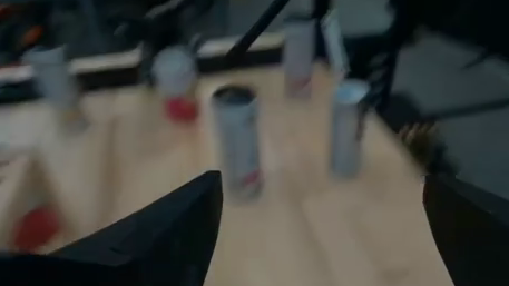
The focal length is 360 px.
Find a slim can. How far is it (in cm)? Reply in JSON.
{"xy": [299, 48], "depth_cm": 67.8}
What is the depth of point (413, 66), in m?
2.907
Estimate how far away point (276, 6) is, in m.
0.803
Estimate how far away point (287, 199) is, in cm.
51.8
